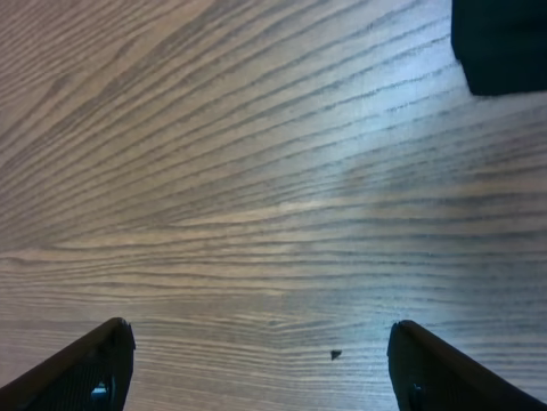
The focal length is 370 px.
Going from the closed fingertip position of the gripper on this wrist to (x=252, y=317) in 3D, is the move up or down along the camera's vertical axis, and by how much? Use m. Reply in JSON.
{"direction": "down", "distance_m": 0.039}

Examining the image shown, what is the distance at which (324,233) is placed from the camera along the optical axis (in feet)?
0.674

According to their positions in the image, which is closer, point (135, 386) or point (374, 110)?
point (374, 110)

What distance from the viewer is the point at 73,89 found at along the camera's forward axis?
257mm

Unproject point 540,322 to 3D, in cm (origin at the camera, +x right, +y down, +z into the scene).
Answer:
(12.2, 5.3, 17.2)

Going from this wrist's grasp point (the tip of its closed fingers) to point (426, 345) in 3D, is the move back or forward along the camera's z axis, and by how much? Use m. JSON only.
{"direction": "back", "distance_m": 0.018}

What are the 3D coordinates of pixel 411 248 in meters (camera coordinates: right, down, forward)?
(0.069, 0.021, 0.188)

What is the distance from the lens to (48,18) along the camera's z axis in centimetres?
25.1

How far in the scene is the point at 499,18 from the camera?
14.8 cm

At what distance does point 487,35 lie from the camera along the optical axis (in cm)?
15.1

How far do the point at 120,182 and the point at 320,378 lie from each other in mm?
188

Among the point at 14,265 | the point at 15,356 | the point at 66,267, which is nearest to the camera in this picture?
the point at 66,267

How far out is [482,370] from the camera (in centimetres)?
6.7

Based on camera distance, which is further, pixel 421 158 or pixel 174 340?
pixel 174 340

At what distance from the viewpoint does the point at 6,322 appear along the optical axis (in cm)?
37.9

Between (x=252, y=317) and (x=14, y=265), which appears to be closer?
(x=252, y=317)

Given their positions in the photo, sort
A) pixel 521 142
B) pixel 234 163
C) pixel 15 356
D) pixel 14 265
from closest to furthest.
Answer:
pixel 521 142, pixel 234 163, pixel 14 265, pixel 15 356

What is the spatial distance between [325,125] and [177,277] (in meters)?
0.149

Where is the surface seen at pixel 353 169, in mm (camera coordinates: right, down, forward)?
(41, -18, 190)

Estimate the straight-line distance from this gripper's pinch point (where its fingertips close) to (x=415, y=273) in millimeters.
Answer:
122

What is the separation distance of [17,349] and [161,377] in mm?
206

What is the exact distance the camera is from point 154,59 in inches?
8.79

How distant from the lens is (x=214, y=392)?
0.893ft

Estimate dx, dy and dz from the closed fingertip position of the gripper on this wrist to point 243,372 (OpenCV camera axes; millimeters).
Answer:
(-17, 81, 161)

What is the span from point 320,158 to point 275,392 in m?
0.160

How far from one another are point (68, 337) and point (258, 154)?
26.8 centimetres

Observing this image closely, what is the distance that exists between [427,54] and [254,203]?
0.116 m
